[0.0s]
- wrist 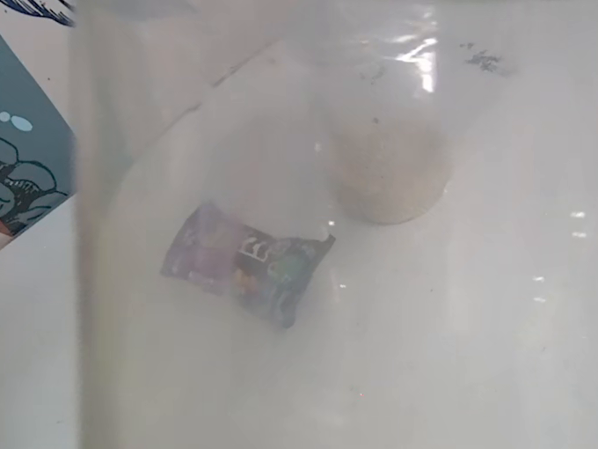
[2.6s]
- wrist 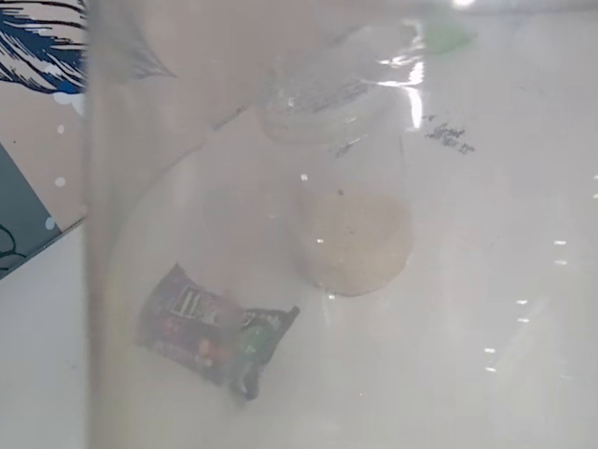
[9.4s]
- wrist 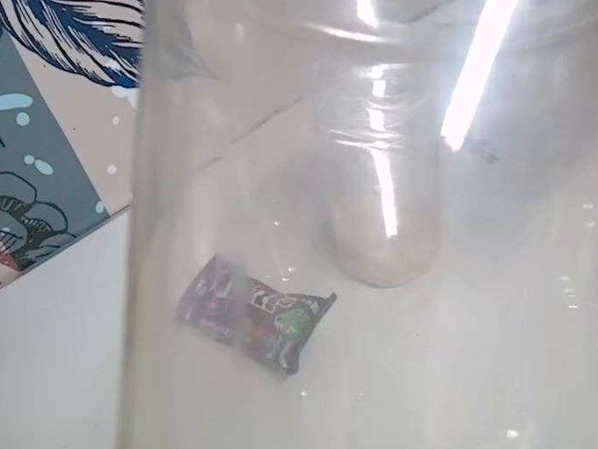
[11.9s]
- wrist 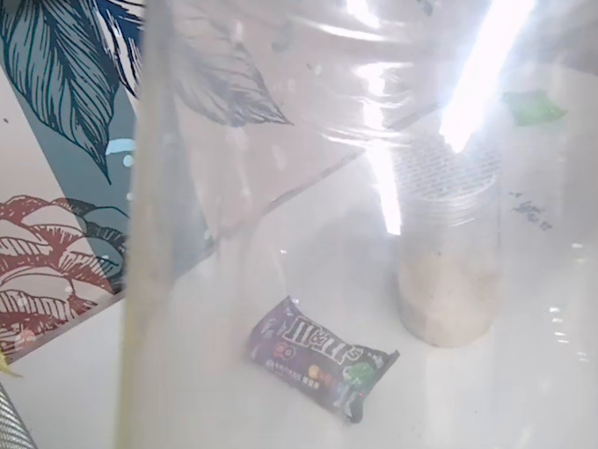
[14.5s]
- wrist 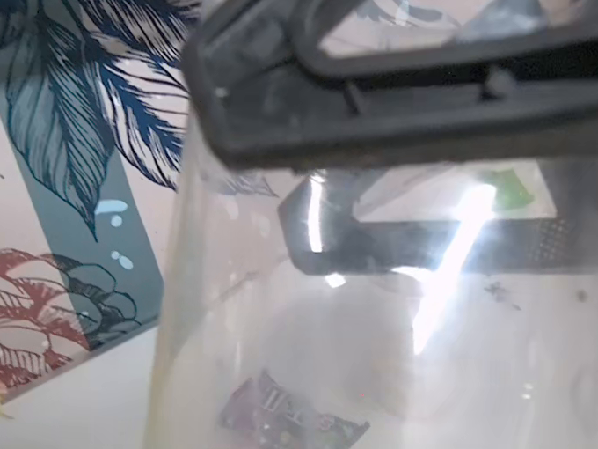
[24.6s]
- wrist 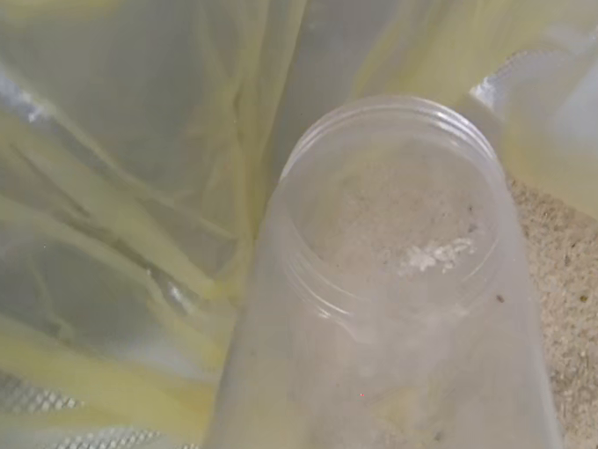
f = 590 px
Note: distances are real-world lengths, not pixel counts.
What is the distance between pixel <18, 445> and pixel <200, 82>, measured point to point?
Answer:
10.1 cm
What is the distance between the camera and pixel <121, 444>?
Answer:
19.7 cm
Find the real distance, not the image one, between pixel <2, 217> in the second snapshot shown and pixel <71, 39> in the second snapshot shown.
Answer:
15.2 cm
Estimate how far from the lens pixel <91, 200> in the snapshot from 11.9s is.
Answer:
57.2 cm
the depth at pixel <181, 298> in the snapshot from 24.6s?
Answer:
20.5 cm
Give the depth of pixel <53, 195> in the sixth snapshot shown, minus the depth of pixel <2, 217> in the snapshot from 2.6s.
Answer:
-37.4 cm
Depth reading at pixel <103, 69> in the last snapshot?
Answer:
14.2 cm
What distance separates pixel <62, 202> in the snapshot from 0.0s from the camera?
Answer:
55.3 cm
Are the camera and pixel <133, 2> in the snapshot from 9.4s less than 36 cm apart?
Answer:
nope
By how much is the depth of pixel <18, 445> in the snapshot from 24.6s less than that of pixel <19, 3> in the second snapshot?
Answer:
34.1 cm
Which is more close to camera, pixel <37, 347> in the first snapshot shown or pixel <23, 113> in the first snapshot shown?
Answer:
pixel <37, 347> in the first snapshot shown
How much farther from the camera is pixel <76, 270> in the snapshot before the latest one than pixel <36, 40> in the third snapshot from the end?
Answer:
8.2 cm
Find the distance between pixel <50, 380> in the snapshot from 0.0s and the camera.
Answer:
37.7 cm
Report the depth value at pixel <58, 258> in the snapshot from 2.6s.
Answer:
49.8 cm
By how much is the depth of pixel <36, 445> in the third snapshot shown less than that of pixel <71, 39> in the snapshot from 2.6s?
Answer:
16.0 cm
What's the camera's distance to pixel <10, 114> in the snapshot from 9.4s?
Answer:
52.3 cm
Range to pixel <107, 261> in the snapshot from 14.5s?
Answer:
60.6 cm
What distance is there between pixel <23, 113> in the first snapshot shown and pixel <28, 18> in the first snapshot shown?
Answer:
6.9 cm
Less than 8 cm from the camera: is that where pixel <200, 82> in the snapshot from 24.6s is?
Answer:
nope
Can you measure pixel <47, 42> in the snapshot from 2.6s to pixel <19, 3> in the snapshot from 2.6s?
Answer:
3.3 cm
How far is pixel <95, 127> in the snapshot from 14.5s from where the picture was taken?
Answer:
56.7 cm
